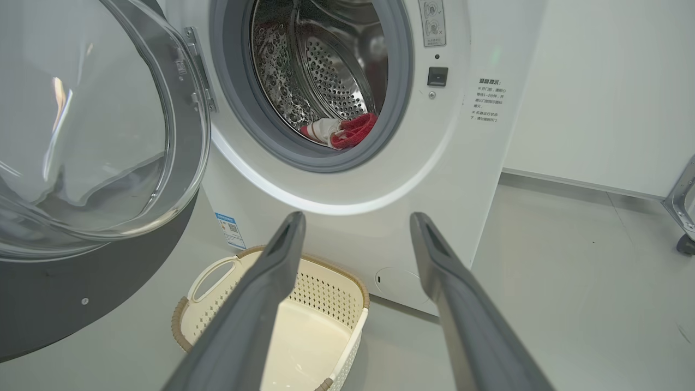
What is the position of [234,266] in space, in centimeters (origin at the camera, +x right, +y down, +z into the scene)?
(-21.2, 13.2, 48.4)

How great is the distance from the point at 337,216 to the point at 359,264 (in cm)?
11.1

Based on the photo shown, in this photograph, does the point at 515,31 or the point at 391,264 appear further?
the point at 391,264

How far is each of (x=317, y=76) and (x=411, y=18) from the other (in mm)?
506

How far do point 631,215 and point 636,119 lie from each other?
0.952 feet

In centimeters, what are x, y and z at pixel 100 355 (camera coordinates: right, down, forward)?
(-46.3, 29.8, 44.8)

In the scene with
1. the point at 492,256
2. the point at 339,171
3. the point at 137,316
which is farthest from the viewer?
the point at 492,256

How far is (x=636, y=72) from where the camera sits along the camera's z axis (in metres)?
0.625

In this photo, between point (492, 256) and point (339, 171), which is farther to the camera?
point (492, 256)

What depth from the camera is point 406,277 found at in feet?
1.530

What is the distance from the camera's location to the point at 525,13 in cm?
24.5

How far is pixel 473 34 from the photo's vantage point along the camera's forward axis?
0.876 ft

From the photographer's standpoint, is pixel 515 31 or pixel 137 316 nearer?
pixel 515 31

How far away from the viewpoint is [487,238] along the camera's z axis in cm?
70.0

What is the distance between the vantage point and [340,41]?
0.697 m

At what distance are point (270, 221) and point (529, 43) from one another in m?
0.472

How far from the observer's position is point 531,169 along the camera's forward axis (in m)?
0.824

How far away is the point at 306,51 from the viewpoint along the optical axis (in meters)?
0.738

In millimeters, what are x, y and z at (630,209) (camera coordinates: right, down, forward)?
(870, 41, 776)

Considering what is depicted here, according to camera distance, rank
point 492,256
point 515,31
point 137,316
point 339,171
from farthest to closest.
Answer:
point 492,256, point 137,316, point 339,171, point 515,31

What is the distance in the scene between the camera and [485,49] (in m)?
0.269

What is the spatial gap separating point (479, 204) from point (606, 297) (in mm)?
468

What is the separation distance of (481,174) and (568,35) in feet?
2.021
